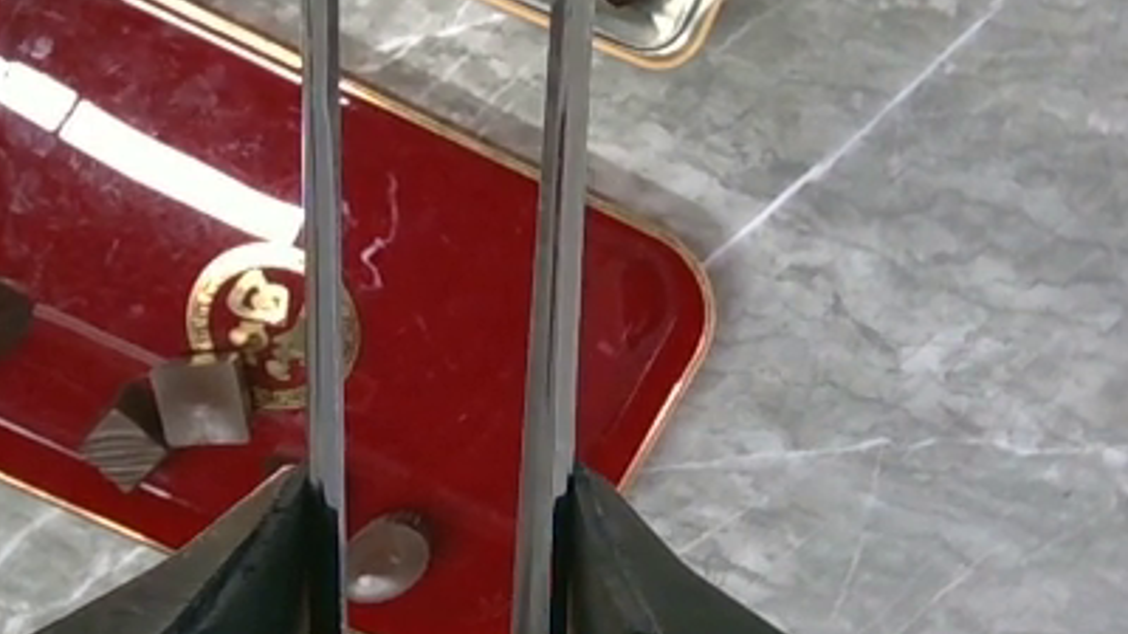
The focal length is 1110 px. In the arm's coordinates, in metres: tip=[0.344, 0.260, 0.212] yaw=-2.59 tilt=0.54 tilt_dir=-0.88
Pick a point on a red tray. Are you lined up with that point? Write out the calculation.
Red tray: at (486, 277)
Where the gripper would land: (521, 199)
Offset right in the image ~ -0.009 m
Offset up in the image ~ -0.025 m
Image right, in the arm's axes = (cos(yaw), sin(yaw)) = (cos(-2.59), sin(-2.59)) = (-0.852, -0.524)
Image up, in the arm's axes = (-sin(yaw), cos(yaw)) = (0.524, -0.852)
Move = offset right * image right + offset up * image up = -0.009 * (-0.852, -0.524) + (-0.025) * (0.524, -0.852) = (-0.005, 0.026) m
New position = tip + move = (0.344, 0.260) + (-0.005, 0.026) = (0.339, 0.286) m
Distance to move = sqrt((-0.005)**2 + 0.026**2) = 0.026 m
Lined up (within 0.02 m)? 0.026 >= 0.02, so no
